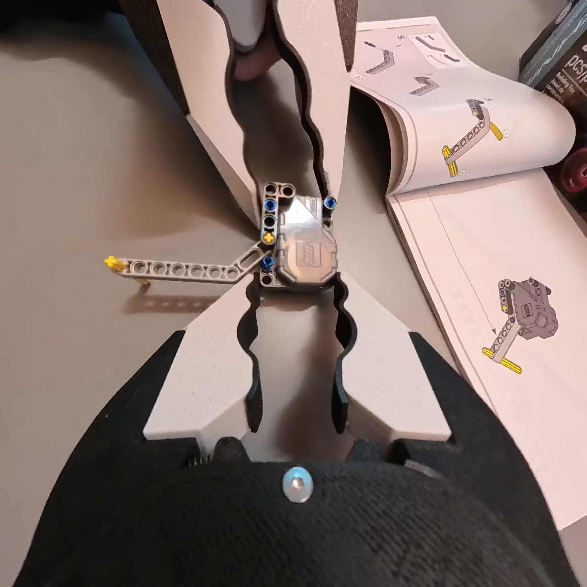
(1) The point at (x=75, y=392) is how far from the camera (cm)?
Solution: 13.1 centimetres
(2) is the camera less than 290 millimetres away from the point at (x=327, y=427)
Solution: yes
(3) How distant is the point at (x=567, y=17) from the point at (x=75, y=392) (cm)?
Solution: 40.1 centimetres
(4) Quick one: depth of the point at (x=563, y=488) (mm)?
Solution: 133 millimetres
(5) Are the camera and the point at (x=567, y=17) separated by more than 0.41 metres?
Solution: no
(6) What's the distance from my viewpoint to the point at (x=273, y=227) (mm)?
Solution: 125 millimetres
